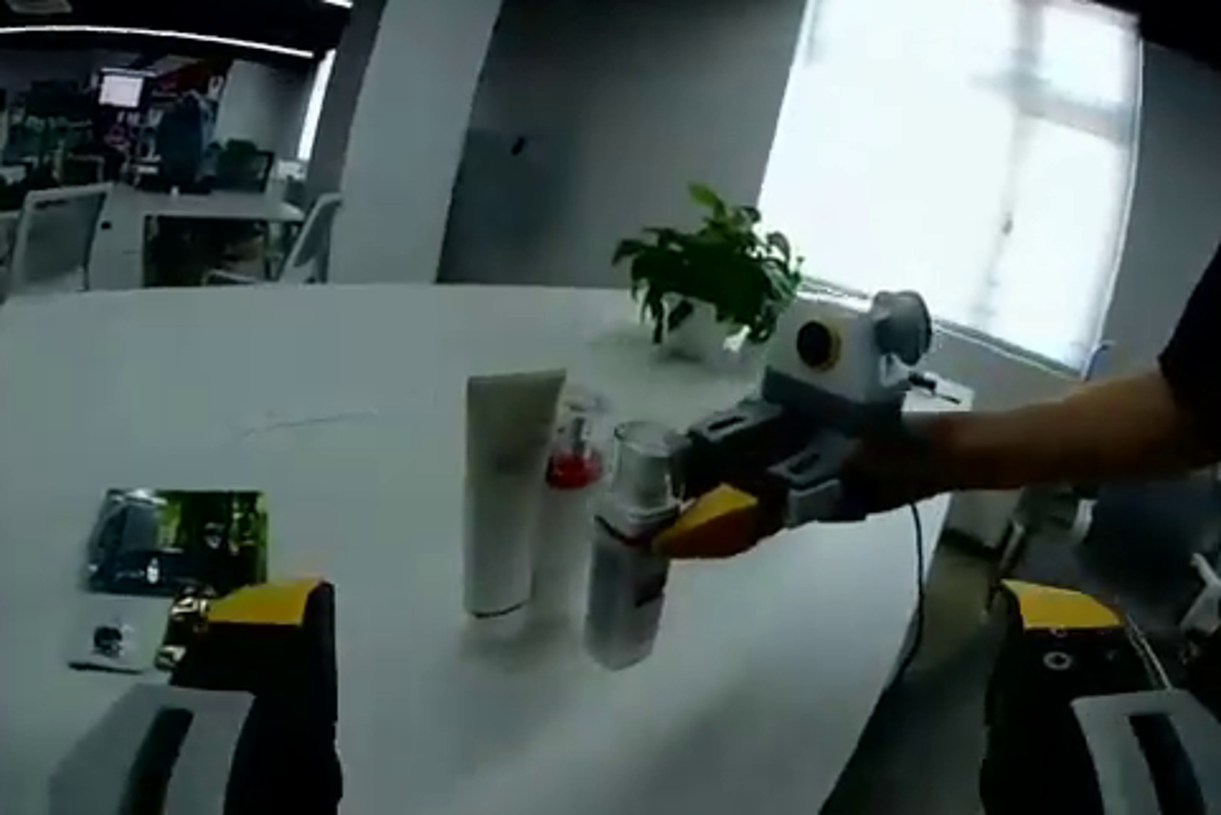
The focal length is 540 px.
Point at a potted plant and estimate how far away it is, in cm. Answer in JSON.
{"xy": [714, 280], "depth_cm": 106.5}
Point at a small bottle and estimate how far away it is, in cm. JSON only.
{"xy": [640, 503], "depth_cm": 20.8}
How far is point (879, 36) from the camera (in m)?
2.214
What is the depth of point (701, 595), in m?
0.407
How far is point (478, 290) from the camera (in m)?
1.292
